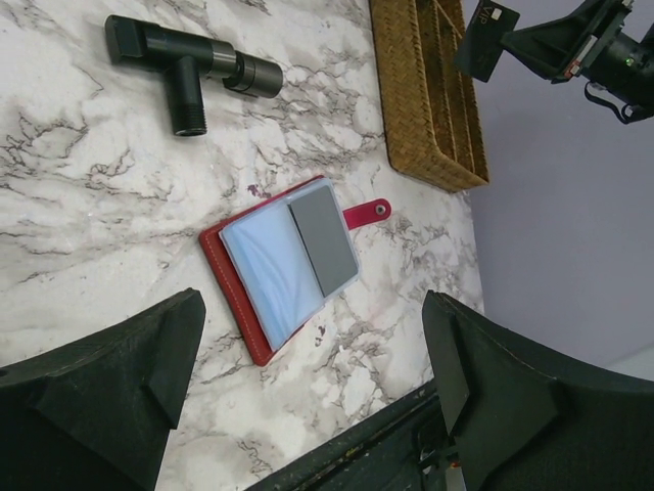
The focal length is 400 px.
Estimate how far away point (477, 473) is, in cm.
9.9
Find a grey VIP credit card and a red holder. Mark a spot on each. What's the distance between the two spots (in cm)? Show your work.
Grey VIP credit card: at (480, 50), depth ~ 50.0 cm
Red holder: at (373, 212), depth ~ 39.5 cm
Difference across the image ~ 26.0 cm
Depth difference = 50.0 - 39.5 = 10.5 cm
Straight-line distance = sqrt(difference across the image**2 + depth difference**2) = sqrt(26.0**2 + 10.5**2) = 28.0 cm
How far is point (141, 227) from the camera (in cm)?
23.1
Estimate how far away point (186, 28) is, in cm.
27.7
